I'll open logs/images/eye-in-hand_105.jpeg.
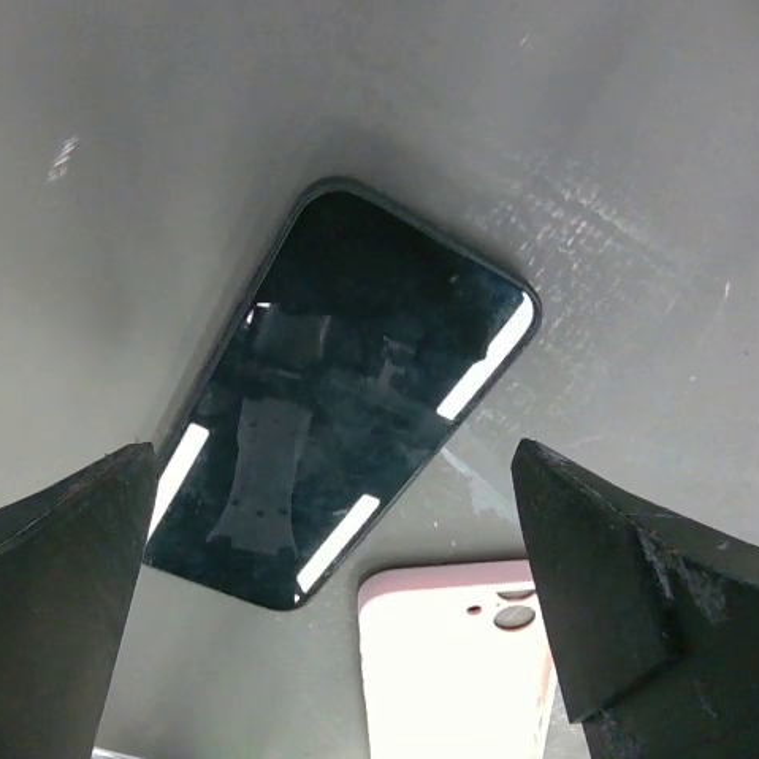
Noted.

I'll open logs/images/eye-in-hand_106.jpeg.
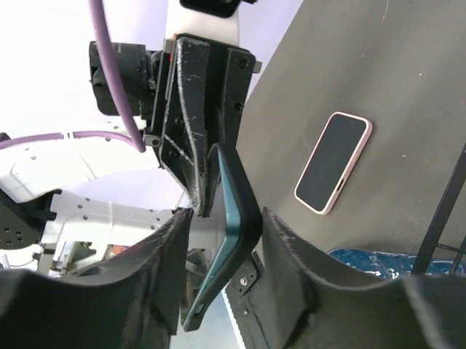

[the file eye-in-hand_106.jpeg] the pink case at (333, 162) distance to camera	42.2 cm
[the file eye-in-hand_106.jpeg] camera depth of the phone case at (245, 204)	14.0 cm
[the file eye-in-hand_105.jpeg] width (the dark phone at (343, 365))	7.1 cm
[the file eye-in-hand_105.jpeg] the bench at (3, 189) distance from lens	15.3 cm
